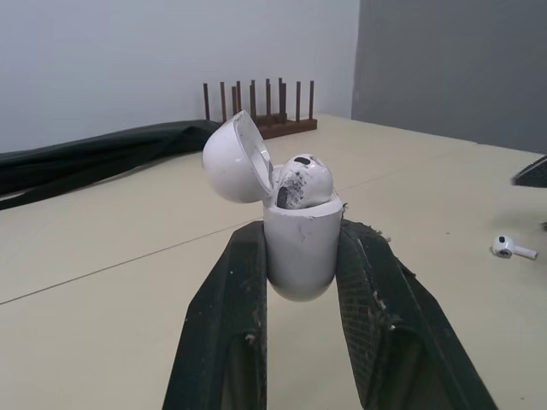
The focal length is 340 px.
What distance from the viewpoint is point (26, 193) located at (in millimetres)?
394

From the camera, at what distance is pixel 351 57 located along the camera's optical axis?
875 millimetres

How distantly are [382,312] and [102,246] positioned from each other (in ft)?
0.948

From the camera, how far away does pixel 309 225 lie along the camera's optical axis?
0.079 metres

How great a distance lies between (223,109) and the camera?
26.67 inches

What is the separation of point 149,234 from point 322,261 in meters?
0.261

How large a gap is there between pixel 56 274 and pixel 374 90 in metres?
0.817

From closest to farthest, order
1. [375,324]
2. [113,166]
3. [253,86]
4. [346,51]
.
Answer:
[375,324] < [113,166] < [253,86] < [346,51]

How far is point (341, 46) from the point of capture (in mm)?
840

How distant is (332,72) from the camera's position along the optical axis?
853 millimetres

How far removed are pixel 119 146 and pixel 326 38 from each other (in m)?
0.573

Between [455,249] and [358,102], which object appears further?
[358,102]

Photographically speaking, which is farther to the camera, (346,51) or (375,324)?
(346,51)

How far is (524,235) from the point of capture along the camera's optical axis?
0.288 m

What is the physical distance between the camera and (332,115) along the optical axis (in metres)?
0.871

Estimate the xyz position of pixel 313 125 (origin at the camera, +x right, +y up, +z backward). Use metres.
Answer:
(0.081, 0.167, -0.700)

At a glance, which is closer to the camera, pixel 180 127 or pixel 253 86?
pixel 180 127

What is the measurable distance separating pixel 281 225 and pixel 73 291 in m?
0.220

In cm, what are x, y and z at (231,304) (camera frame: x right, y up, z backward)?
(-0.8, -1.9, -6.3)

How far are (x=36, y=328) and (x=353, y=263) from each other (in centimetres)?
21.9

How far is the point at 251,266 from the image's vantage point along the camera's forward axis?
7.2 cm

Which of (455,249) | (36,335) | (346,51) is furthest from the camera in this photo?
(346,51)

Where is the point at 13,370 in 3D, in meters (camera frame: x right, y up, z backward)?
(-0.139, -0.088, -0.177)
